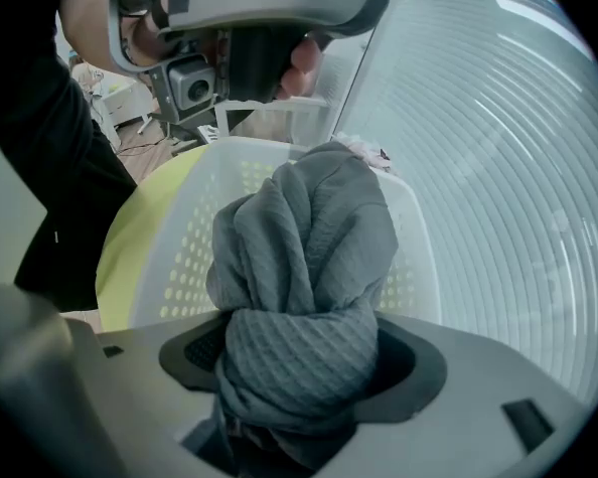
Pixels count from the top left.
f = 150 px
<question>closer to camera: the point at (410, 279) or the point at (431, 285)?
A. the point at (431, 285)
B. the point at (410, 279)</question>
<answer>A.</answer>
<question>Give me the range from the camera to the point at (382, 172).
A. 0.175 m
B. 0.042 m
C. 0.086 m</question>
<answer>A.</answer>
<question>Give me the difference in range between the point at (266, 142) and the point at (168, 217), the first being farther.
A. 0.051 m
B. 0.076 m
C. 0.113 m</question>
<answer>A.</answer>
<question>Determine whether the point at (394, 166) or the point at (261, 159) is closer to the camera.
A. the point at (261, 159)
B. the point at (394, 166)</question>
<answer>A.</answer>
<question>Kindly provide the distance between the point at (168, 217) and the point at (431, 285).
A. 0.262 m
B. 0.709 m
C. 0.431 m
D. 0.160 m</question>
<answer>A.</answer>
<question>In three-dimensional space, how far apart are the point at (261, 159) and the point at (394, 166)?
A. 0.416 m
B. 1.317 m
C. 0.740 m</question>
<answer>A.</answer>
